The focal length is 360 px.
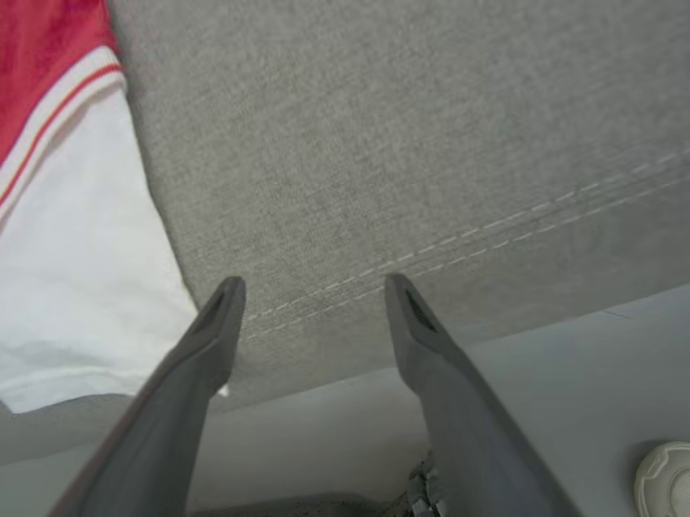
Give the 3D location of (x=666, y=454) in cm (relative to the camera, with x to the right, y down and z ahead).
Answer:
(23.7, 14.5, 27.7)

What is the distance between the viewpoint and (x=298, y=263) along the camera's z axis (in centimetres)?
11.8

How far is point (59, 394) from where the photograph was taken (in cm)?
14.5

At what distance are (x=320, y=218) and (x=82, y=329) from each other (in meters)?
0.110

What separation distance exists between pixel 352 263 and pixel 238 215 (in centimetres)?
4.1

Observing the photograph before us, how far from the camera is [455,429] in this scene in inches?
2.89

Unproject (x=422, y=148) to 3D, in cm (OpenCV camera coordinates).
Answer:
(2.2, -3.2, 10.6)

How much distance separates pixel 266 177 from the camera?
0.110 metres

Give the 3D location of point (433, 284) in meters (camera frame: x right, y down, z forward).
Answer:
(0.029, 0.009, 0.122)

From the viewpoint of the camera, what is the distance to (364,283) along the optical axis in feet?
0.398

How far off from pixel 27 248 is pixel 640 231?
0.738ft

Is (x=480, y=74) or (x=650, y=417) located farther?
(x=650, y=417)

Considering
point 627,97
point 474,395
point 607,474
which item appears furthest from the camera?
point 607,474

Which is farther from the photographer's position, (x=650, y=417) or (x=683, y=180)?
(x=650, y=417)

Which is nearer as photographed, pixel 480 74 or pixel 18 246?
pixel 480 74

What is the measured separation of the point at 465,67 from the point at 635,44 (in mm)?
41

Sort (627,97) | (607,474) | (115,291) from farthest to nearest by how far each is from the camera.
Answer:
(607,474), (115,291), (627,97)

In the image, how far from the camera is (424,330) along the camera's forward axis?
8.8 centimetres

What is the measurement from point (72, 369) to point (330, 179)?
0.458 ft

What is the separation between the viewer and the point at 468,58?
10.1cm

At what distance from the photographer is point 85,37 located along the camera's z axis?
0.114 meters

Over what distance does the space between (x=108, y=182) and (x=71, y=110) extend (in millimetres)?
30

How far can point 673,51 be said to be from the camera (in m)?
0.093
